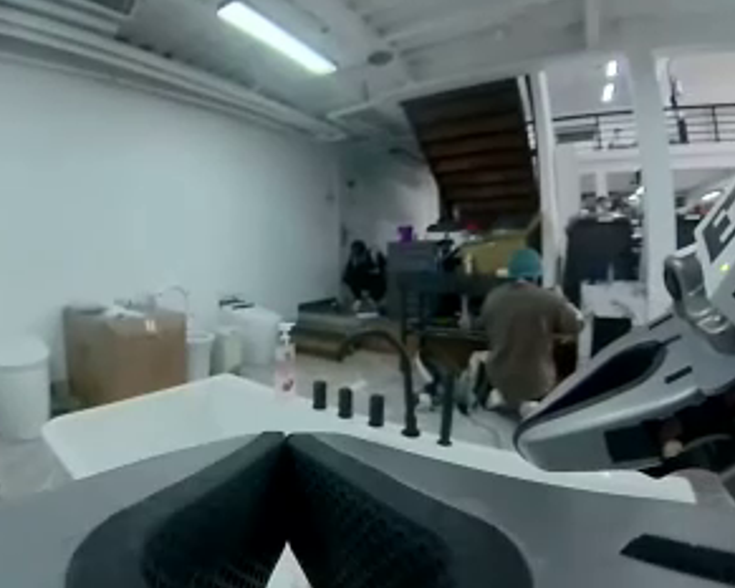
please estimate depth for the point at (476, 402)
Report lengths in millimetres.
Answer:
That's 2622mm.
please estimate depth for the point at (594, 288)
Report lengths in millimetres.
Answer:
That's 2736mm.
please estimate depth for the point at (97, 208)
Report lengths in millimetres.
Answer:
That's 2276mm.
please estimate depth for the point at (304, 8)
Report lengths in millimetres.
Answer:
That's 2248mm.
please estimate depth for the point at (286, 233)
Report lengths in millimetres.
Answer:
That's 4236mm.
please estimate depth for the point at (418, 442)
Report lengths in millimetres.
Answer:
That's 993mm.
